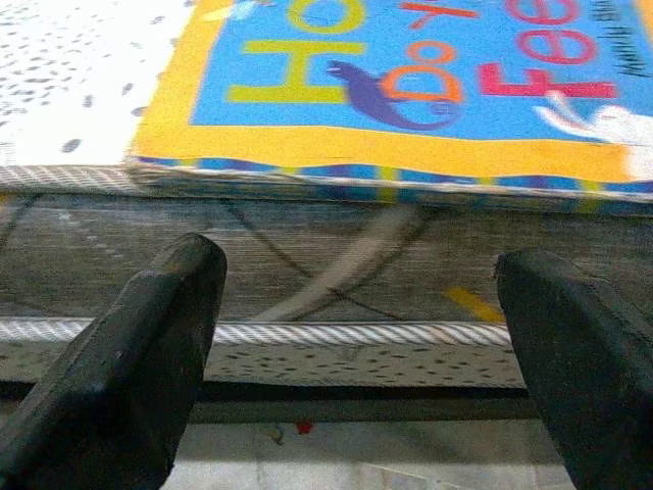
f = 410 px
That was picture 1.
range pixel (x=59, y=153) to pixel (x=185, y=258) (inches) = 4
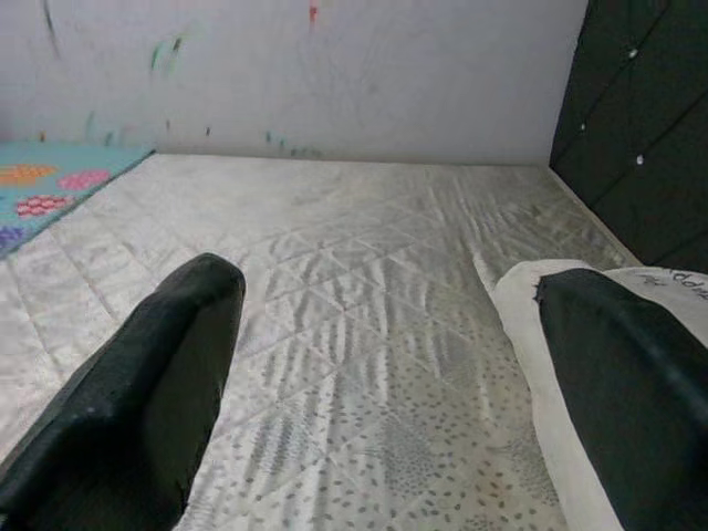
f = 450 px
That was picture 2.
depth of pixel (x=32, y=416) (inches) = 21
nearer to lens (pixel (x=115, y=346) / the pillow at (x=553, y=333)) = pixel (x=115, y=346)
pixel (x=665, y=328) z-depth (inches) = 3
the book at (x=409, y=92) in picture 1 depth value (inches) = 6
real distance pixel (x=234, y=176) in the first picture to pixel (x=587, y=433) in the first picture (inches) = 4
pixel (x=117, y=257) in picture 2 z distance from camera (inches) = 34
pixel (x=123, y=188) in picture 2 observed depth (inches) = 44
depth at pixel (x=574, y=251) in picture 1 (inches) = 5
